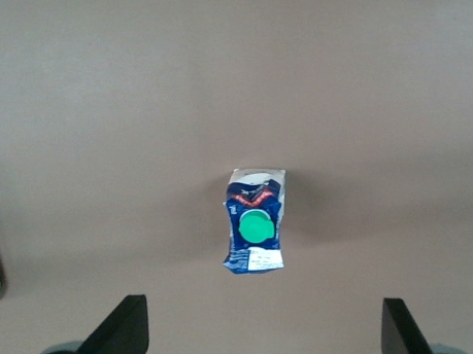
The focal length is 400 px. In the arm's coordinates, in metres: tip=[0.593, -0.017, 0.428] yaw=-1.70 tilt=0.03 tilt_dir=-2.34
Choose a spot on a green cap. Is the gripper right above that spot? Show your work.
Green cap: at (257, 227)
Where the gripper would land: (278, 164)
Offset right in the picture: about -0.020 m
Offset up in the picture: about -0.037 m
Picture right, in the arm's axes = (cos(yaw), sin(yaw)) = (cos(-1.70), sin(-1.70)) = (-0.129, -0.992)
Picture up, in the arm's axes = (-sin(yaw), cos(yaw)) = (0.992, -0.129)
Move = offset right * picture right + offset up * picture up = -0.020 * (-0.129, -0.992) + (-0.037) * (0.992, -0.129) = (-0.034, 0.025) m
New position = tip + move = (0.593, -0.017) + (-0.034, 0.025) = (0.559, 0.008) m
Length of the move = sqrt((-0.034)^2 + 0.025^2) = 0.042 m
Lined up (within 0.02 m)? 0.042 >= 0.02, so no
